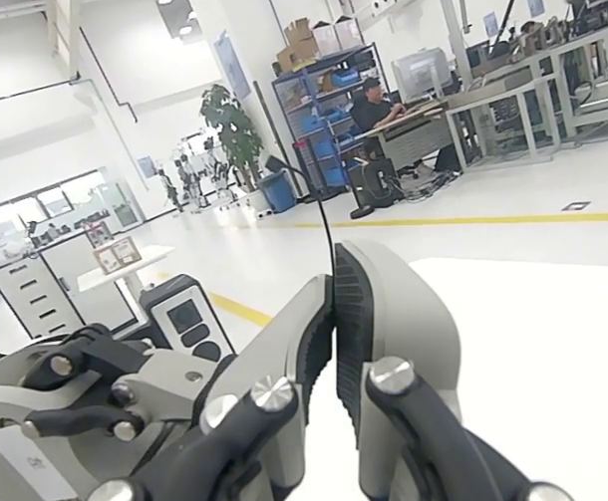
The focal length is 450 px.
(1) Can you tell if the point at x=567, y=115 is closer to the camera than the point at x=6, y=173? Format: JSON
Solution: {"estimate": true}
(2) Tell me the distance between the camera and the point at x=543, y=213. Answer in meters. Format: JSON
Solution: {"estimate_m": 2.55}
(3) Given the point at x=142, y=119 and the point at x=588, y=42, return the one closer to the camera. Format: JSON
Solution: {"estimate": "point at x=588, y=42"}
(4) How far from the camera would you say the point at x=223, y=111 is? Answer in meters. Format: JSON
Solution: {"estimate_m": 5.46}
(5) Distance of the point at x=449, y=132 from the lens? Answer in meters. Format: JSON
Solution: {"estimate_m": 4.23}
